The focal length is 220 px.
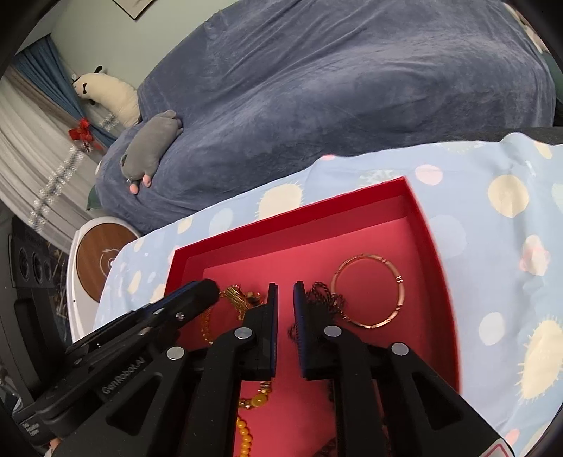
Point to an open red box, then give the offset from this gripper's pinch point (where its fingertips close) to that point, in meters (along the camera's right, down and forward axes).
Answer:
[288, 214], offset (0.003, -0.054, 0.043)

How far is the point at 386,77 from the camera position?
16.73 inches

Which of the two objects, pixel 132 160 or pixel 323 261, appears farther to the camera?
pixel 132 160

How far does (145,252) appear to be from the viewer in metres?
0.399

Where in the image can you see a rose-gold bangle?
[369,292]

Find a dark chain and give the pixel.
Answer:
(323, 299)

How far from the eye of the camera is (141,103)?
3.499ft

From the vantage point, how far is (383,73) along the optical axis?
42.6 centimetres

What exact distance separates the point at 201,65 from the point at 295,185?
1127 millimetres

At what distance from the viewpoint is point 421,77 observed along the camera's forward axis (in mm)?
384

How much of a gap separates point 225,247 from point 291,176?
12.6cm

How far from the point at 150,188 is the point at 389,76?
103.0cm

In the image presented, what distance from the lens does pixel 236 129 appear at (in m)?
0.641

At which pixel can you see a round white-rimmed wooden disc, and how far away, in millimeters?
(102, 267), 816 millimeters

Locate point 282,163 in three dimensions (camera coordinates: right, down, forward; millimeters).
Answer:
(-2, -236, 682)

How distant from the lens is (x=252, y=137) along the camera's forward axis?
62.7 centimetres

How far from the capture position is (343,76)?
47.8cm

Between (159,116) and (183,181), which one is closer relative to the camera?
(183,181)

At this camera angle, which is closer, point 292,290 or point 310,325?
point 310,325

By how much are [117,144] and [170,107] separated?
0.415m

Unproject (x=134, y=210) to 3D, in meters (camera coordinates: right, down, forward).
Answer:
(-0.772, -0.137, 0.941)
